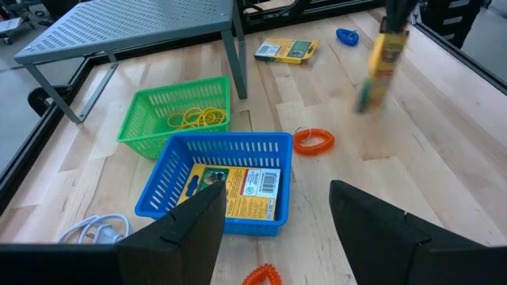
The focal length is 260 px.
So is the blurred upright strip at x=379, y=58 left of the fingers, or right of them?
right

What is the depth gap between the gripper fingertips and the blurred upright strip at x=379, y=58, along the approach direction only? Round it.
Estimated 23 centimeters.

